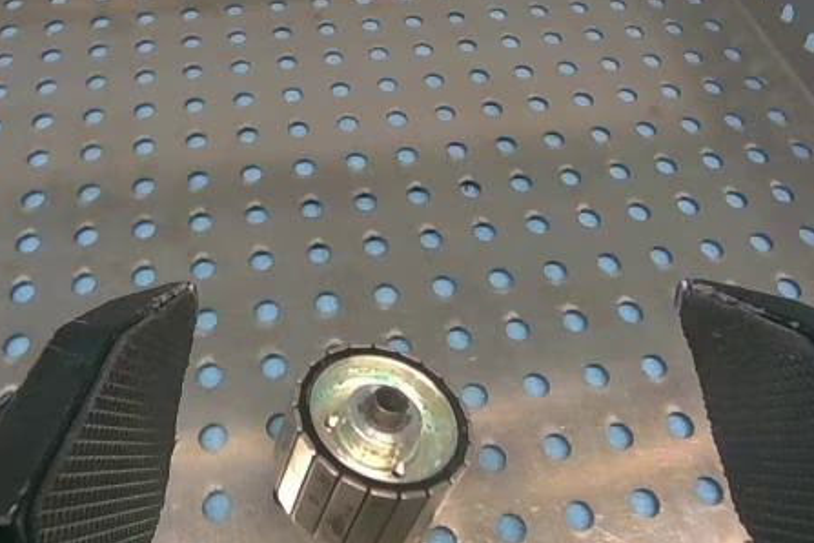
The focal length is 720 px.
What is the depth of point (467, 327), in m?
0.20
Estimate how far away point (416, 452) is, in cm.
16.3
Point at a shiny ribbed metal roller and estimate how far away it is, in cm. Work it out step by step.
Pixel: (372, 441)
Edges: (325, 538), (414, 360)
Size in pixels = sqrt((414 - 325)**2 + (538 - 360)**2) = 199 px
Physical size ~ 4.6 cm
Distance from the camera = focal length * physical size / size in pixels = 720 * 4.6 / 199 = 16.6 cm
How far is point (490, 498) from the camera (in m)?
0.17
